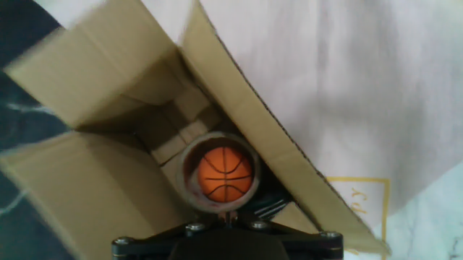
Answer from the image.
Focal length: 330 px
Stitching this image onto the left end of a panorama, would the box at (139, 90) sit nearer the stitch line than the far edge?
A) no
B) yes
Answer: A
Pushed sideways the short way to the frame's border, which border does the box at (139, 90) hit, right or left?
A) left
B) right
Answer: A
